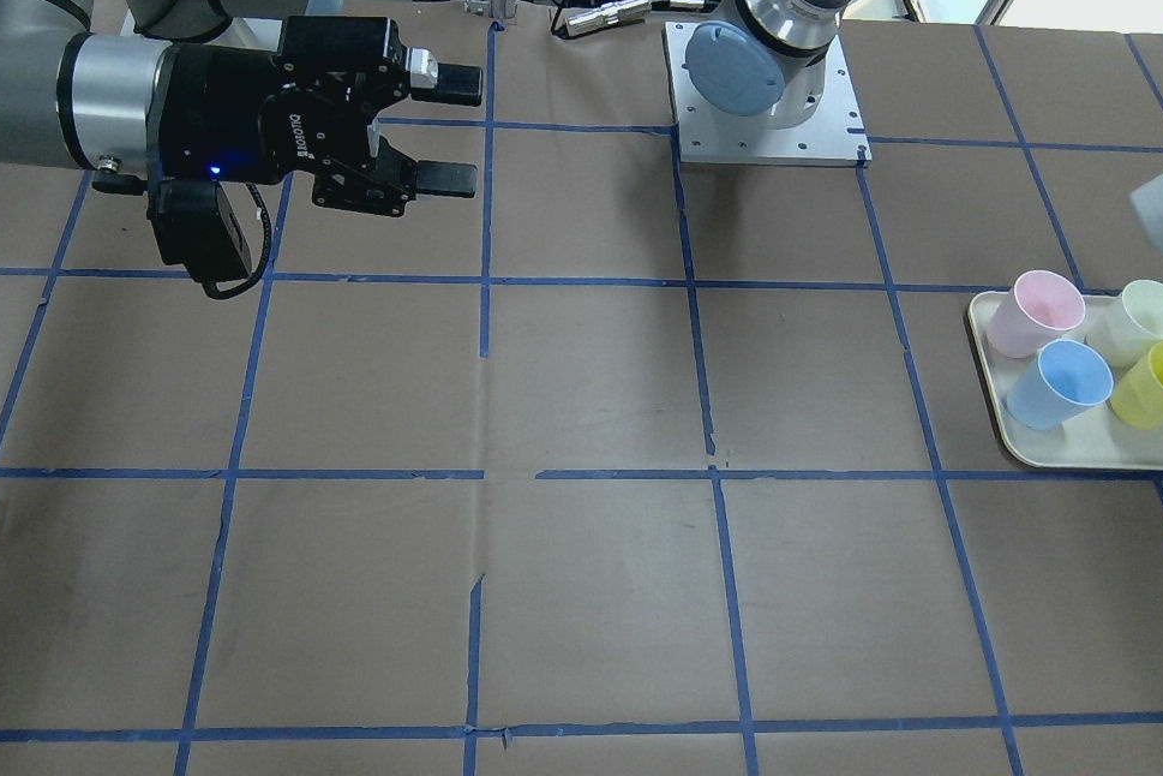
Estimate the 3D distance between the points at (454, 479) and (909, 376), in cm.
51.8
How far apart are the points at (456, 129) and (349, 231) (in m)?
0.21
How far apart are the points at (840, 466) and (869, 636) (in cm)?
16.9
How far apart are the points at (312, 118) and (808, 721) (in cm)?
65.1
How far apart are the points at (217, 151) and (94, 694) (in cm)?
54.0
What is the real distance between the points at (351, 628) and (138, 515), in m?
0.24
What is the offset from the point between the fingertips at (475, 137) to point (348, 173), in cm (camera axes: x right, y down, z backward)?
-7.8, 2.0, -0.8
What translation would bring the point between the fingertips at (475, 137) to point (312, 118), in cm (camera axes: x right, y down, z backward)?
-8.8, -0.3, 3.1
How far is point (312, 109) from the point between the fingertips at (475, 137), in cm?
9.5
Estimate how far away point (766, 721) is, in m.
0.75
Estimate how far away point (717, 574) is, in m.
0.81
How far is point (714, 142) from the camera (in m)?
1.08
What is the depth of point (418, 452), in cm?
86.0
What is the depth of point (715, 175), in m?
1.06
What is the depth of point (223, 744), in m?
0.72
